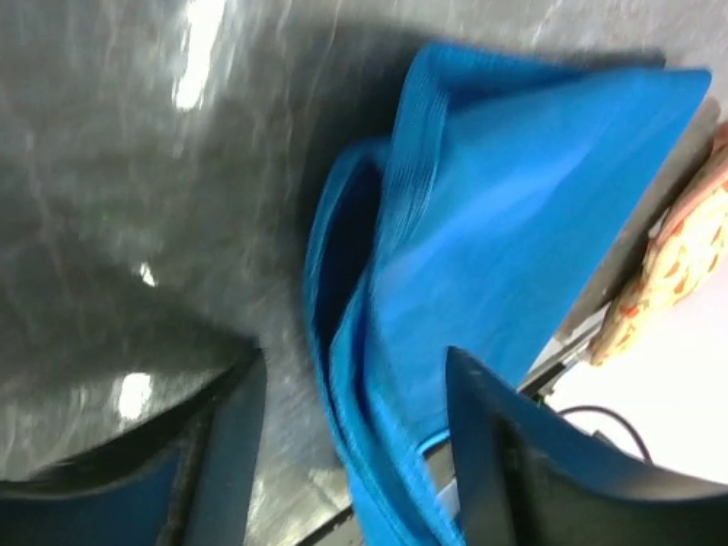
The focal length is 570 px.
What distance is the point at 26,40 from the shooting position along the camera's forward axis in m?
0.07

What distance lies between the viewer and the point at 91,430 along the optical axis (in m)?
0.12

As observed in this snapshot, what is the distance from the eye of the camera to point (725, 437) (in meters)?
0.73

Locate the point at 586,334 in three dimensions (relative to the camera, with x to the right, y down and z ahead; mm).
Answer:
(250, 69, 642)

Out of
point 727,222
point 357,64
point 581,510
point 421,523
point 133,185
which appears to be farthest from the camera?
point 727,222

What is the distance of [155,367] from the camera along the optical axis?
124 millimetres

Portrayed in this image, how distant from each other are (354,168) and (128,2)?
56 millimetres

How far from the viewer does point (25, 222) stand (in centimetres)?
8.2

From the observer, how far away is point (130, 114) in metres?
0.08

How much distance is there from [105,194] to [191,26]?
2.9cm

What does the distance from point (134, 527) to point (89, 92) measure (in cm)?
5.7

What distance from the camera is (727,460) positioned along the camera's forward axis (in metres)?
0.74

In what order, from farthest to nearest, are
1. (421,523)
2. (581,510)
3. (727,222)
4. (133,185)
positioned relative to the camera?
(727,222)
(421,523)
(133,185)
(581,510)

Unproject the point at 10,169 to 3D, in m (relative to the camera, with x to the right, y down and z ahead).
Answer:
(-0.047, -0.014, 0.076)

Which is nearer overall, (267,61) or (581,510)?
(581,510)

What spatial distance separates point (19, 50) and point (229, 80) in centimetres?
3.2

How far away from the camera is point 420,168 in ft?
0.39

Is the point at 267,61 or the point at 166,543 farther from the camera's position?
the point at 267,61

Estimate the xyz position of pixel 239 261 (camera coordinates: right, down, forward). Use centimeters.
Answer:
(-2.7, -0.2, 12.3)

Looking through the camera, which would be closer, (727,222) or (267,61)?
(267,61)

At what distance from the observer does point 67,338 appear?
101 mm

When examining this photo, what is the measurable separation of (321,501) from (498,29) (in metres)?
0.23

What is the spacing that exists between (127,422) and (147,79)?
80 mm
